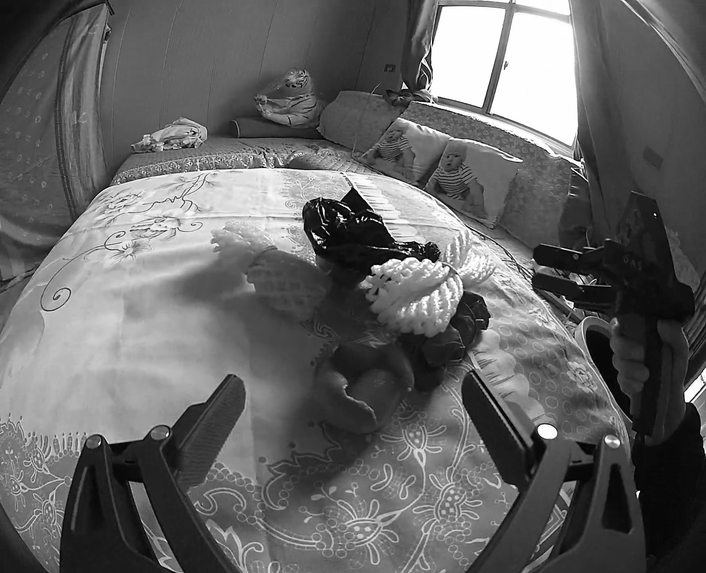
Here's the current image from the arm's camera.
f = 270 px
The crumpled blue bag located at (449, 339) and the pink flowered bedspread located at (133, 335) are 24.2 cm apart.
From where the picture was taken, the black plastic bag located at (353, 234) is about 20.9 cm away.
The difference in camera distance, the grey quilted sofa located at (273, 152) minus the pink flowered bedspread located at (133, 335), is 112.1 cm.
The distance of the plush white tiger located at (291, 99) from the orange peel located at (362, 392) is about 226.6 cm.
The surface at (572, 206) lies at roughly 76.8 cm from the camera.
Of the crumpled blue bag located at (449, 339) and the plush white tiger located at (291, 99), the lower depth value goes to the crumpled blue bag.
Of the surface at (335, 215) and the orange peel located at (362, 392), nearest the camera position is the orange peel located at (362, 392).
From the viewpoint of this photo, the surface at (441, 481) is 12.9 cm away.
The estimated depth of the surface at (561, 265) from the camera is 17.4 cm.
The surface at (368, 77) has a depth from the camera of 188.6 cm.
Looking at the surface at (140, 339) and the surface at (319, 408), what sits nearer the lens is the surface at (319, 408).
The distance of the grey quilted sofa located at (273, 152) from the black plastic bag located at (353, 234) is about 138.2 cm.
